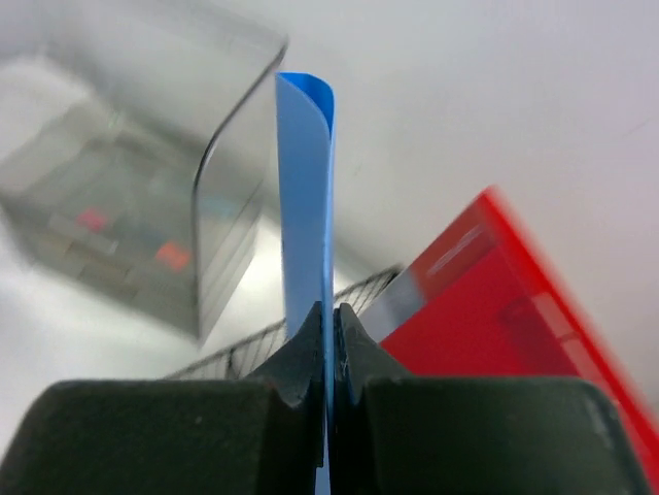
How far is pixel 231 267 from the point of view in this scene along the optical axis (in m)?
0.489

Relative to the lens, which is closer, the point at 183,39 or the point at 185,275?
the point at 183,39

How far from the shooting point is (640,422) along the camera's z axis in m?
0.228

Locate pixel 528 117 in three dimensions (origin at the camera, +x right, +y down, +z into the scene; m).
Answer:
(0.198, -0.135, 0.409)

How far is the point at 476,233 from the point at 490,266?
24mm

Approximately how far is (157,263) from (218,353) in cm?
15.8

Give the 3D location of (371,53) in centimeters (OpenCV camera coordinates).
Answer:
(4.2, -22.8, 46.6)

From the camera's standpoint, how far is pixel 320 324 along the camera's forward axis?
120 mm

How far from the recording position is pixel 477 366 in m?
0.264

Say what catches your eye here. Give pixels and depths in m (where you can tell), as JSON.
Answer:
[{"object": "red folder", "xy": [494, 299], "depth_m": 0.252}, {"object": "blue folder", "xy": [306, 197]}]

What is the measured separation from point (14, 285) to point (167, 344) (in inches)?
7.99

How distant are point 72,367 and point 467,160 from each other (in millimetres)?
518

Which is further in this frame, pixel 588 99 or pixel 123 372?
pixel 123 372

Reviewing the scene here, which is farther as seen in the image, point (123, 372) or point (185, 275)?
point (123, 372)

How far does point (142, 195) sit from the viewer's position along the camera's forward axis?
1.785 feet

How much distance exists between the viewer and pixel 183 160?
1.879 ft

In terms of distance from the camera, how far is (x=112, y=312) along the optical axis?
1.668ft

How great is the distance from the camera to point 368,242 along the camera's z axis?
652 mm
